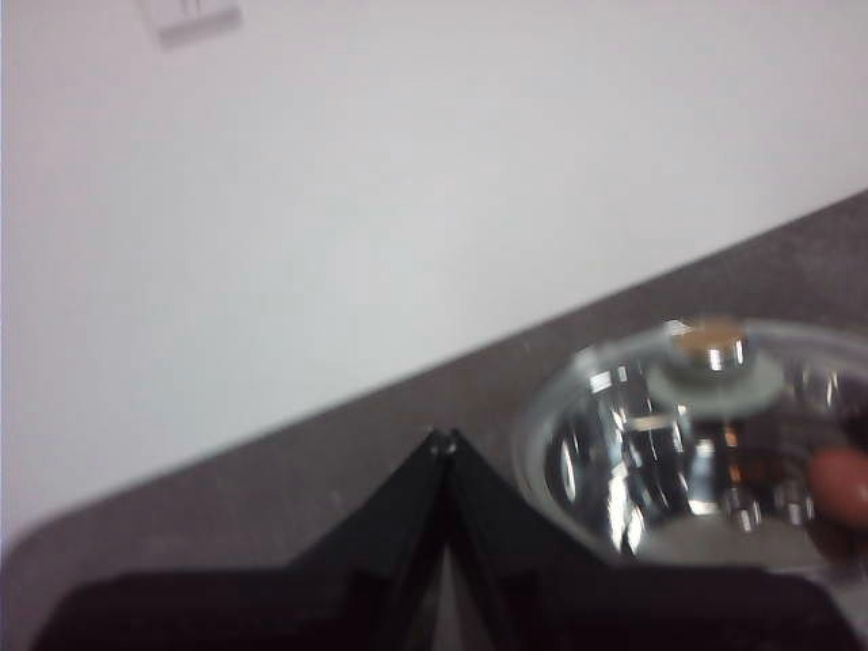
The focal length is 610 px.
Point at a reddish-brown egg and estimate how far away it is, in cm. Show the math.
Pixel: (836, 468)
Edges: (838, 448), (838, 521)
Apparent span = 521 - 448 = 73 px
Real span: about 4.7 cm
Depth = focal length * real span / apparent span = 610 * 4.7 / 73 = 39.3 cm
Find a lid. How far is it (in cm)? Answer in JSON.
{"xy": [700, 441], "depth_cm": 45.0}
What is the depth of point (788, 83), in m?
0.879
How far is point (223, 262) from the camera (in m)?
0.703
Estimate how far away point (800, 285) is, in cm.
75.2
